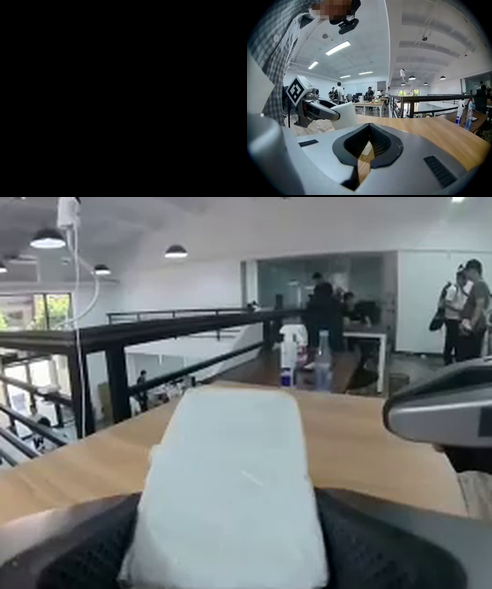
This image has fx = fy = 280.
**Question:** For this image, is the camera closer to the surface at (265, 239) or not, when compared with the surface at (73, 212)? (yes/no)
**Answer:** no

**Question:** For this image, is the camera closer to the surface at (289, 240) or not, when compared with the cover located at (220, 494)? (yes/no)
**Answer:** no

**Question:** For this image, is the camera closer to the surface at (269, 488) or not, when compared with the surface at (256, 415)? (yes/no)
**Answer:** yes

**Question:** For this image, is the camera closer to the surface at (125, 263) or not, when compared with the surface at (303, 383)? (yes/no)
**Answer:** no

